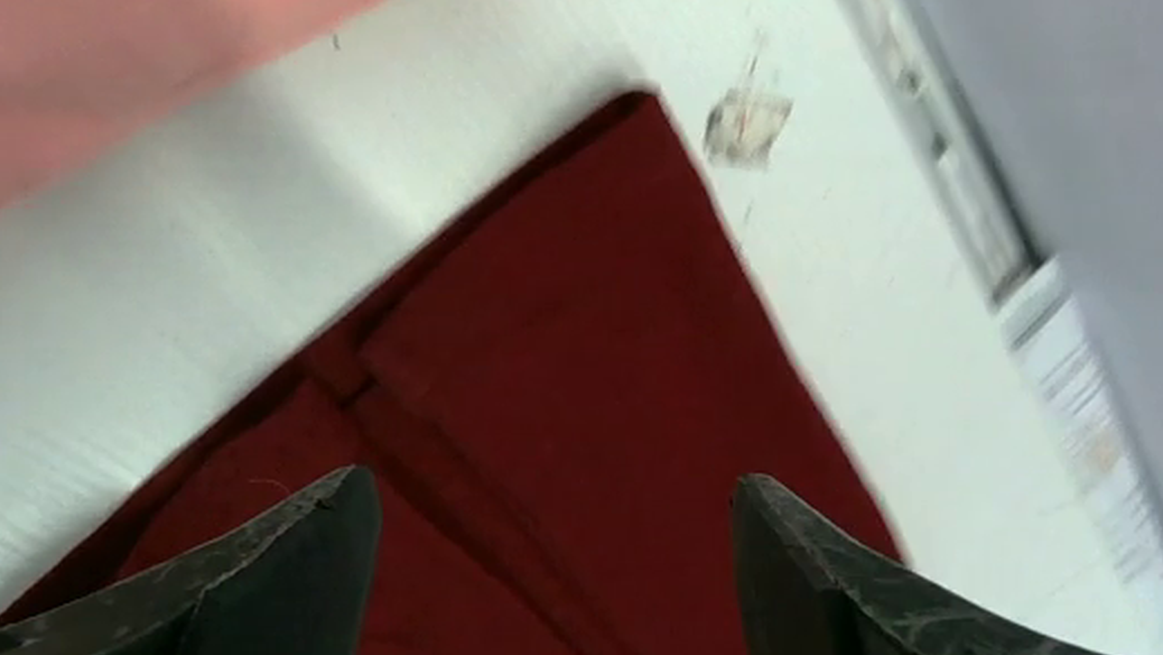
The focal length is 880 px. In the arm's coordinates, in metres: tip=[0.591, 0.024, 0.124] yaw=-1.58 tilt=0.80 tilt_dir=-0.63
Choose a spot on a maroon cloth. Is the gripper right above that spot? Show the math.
Maroon cloth: pixel (561, 384)
Spot straight below the gripper: (371, 372)
Gap right in the picture ≈ 0.056 m
Gap up in the picture ≈ -0.010 m
Picture right, in the arm's axes = (cos(yaw), sin(yaw)) = (cos(-1.58), sin(-1.58)) = (-0.009, -1.000)
Picture up, in the arm's axes = (-sin(yaw), cos(yaw)) = (1.000, -0.009)
Move = gap right * picture right + gap up * picture up = 0.056 * (-0.009, -1.000) + (-0.010) * (1.000, -0.009) = (-0.011, -0.056) m
Goal = tip + move = (0.591, 0.024) + (-0.011, -0.056) = (0.580, -0.032) m
Distance to move = sqrt((-0.011)^2 + (-0.056)^2) = 0.057 m
Lined up (within 0.02 m)? 0.057 >= 0.02, so no
